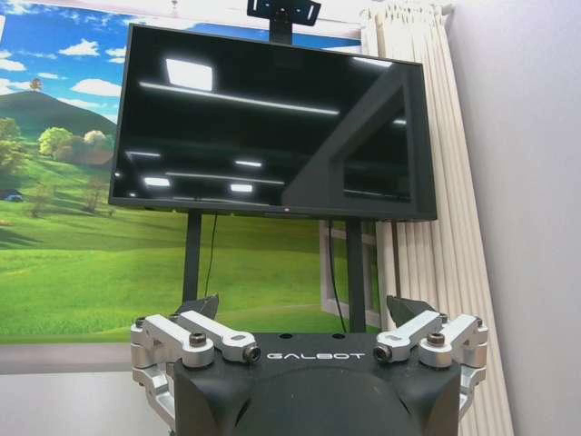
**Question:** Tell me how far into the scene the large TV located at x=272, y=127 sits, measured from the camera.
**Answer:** Approximately 1.06 m

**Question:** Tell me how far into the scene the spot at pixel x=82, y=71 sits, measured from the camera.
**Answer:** Approximately 1.28 m

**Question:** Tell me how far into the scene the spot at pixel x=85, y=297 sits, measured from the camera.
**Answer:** Approximately 1.11 m

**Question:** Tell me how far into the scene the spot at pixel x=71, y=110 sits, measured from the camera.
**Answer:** Approximately 1.24 m

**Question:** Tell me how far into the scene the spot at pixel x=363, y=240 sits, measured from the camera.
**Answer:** Approximately 1.28 m

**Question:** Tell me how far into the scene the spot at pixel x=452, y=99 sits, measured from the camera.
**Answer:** Approximately 1.33 m

